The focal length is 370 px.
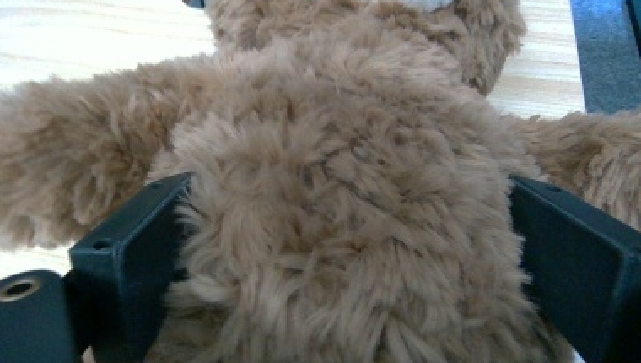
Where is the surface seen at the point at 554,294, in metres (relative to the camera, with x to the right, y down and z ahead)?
(0.047, 0.023, 0.075)

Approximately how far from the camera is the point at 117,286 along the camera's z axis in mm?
63

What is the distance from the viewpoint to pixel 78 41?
0.832 feet

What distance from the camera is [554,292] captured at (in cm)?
7.5

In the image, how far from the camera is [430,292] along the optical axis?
0.245 feet

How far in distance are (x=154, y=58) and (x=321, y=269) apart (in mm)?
224

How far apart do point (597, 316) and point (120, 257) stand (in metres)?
0.085

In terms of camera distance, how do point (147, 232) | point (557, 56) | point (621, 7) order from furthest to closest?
point (621, 7)
point (557, 56)
point (147, 232)

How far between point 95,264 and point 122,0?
28.0 cm

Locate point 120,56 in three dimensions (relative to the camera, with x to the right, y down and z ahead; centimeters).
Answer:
(-13.7, -8.6, 24.5)

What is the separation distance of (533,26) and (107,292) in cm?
27.6

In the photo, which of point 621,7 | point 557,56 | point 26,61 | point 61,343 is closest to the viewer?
point 61,343

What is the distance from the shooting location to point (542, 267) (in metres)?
0.078

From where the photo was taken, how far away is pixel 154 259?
7.1 cm

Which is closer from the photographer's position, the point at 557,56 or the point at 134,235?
the point at 134,235

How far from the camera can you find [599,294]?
0.067 metres

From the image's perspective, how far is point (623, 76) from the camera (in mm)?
1075

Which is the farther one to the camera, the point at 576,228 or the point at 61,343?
the point at 576,228

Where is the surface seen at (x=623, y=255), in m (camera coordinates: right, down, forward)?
(0.051, 0.013, 0.063)

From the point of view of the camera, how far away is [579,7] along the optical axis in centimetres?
120.7

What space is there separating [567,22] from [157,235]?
0.278 m
